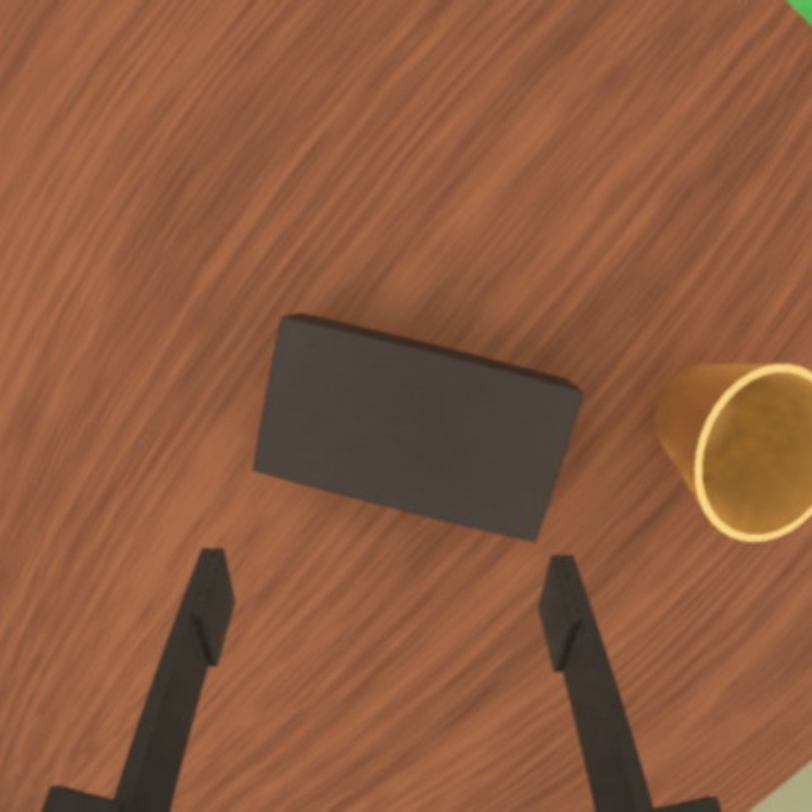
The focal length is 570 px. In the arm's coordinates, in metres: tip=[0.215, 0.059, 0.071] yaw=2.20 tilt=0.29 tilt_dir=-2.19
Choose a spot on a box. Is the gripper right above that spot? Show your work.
Box: at (415, 425)
Spot straight below the gripper: (415, 446)
Error right in the picture ≈ -0.001 m
Error up in the picture ≈ 0.009 m
Picture right, in the arm's axes = (cos(yaw), sin(yaw)) = (cos(2.20), sin(2.20)) = (-0.589, 0.808)
Picture up, in the arm's axes = (-sin(yaw), cos(yaw)) = (-0.808, -0.589)
Move = error right × picture right + error up × picture up = -0.001 × (-0.589, 0.808) + 0.009 × (-0.808, -0.589) = (-0.007, -0.006) m
New position = tip + move = (0.215, 0.059) + (-0.007, -0.006) = (0.208, 0.053) m
Distance to move = √((-0.007)² + (-0.006)²) = 0.009 m
Lined up (within 0.02 m)? 0.009 < 0.02, so yes
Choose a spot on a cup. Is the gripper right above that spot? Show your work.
Cup: at (751, 444)
Spot straight below the gripper: (415, 446)
Error right in the picture ≈ 0.167 m
Error up in the picture ≈ 0.001 m
Picture right, in the arm's axes = (cos(yaw), sin(yaw)) = (cos(2.20), sin(2.20)) = (-0.589, 0.808)
Picture up, in the arm's axes = (-sin(yaw), cos(yaw)) = (-0.808, -0.589)
Move = error right × picture right + error up × picture up = 0.167 × (-0.589, 0.808) + 0.001 × (-0.808, -0.589) = (-0.099, 0.134) m
New position = tip + move = (0.215, 0.059) + (-0.099, 0.134) = (0.116, 0.193) m
Distance to move = √((-0.099)² + 0.134²) = 0.167 m
Lined up (within 0.02 m)? 0.167 ≥ 0.02, so no
